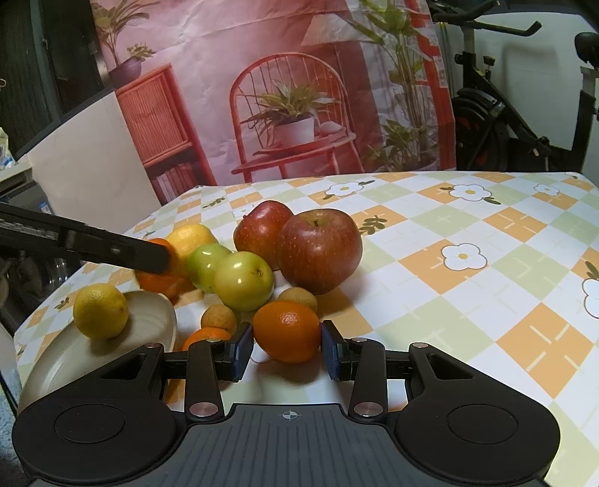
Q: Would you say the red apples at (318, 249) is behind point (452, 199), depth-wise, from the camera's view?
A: No
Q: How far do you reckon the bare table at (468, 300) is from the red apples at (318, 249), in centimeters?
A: Approx. 11.1 cm
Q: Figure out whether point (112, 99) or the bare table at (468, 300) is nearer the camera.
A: The bare table at (468, 300)
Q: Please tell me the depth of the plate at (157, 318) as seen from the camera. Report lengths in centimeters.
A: Approx. 23.0 cm
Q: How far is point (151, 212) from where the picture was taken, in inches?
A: Approx. 45.9 in
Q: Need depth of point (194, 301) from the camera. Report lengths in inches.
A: Approx. 10.1 in
